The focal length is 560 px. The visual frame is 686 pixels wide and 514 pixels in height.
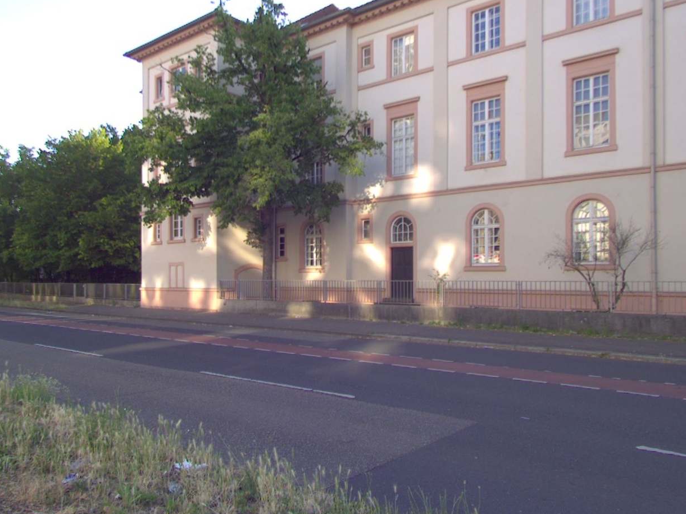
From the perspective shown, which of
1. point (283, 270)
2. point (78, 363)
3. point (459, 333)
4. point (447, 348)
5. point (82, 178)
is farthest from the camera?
point (82, 178)

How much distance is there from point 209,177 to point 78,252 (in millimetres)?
13096

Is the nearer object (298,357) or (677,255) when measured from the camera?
(298,357)

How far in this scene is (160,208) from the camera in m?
21.7

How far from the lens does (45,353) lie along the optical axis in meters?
10.8

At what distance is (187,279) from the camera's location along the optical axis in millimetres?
25349

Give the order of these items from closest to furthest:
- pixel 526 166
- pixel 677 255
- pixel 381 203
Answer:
pixel 677 255, pixel 526 166, pixel 381 203

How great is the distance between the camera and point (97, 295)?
1215 inches

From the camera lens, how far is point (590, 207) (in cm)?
2348

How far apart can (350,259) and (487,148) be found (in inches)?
328

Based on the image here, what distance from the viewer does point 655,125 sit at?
18.6 metres

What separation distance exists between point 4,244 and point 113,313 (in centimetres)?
1661

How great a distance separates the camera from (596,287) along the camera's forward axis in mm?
17230

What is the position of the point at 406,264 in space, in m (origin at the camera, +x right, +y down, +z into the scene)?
(2.56, 0.29, 23.70)

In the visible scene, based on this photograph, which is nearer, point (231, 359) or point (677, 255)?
point (231, 359)

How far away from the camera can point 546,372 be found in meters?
9.91

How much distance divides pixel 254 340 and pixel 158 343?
2581 millimetres

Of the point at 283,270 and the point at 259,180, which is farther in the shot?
the point at 283,270

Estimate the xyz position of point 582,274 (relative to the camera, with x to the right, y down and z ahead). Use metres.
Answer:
(7.83, 0.57, 19.64)

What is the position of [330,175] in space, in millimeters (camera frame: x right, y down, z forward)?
(-636, -3554, 25472)

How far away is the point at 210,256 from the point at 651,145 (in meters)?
16.7

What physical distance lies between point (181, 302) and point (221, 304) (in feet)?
9.33

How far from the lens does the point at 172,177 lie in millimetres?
22667
